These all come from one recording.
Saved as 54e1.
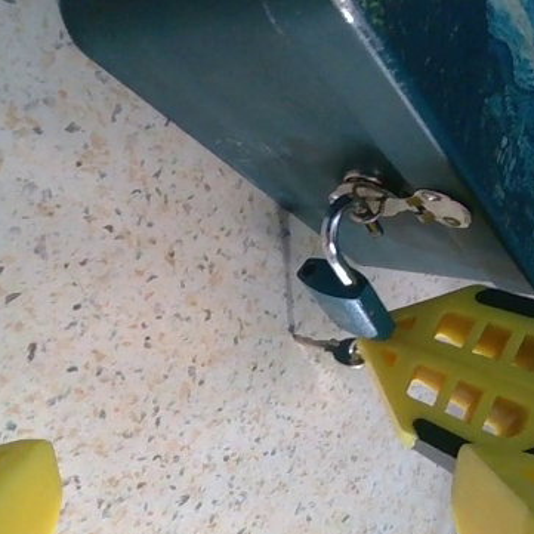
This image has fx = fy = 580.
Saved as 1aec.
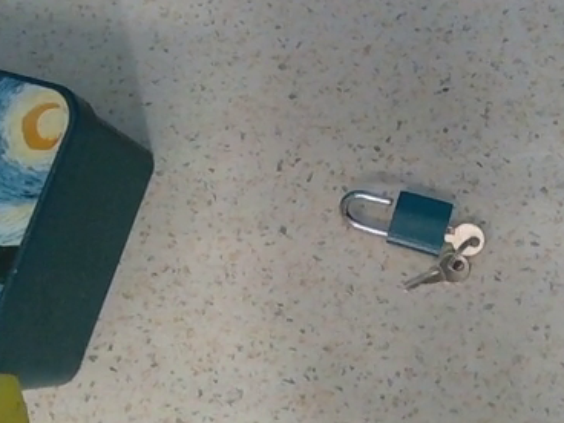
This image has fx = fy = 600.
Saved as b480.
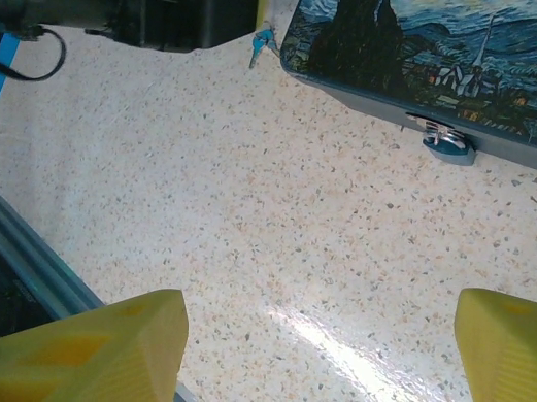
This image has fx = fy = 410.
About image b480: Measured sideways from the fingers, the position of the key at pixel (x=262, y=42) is 4 cm to the left.
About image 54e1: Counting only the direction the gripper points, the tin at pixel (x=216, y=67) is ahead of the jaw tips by 6 cm.
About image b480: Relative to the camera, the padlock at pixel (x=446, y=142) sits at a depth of 21 cm.
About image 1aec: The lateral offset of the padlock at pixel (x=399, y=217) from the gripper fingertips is 4 cm to the right.
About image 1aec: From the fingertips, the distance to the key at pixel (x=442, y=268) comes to 18 cm.
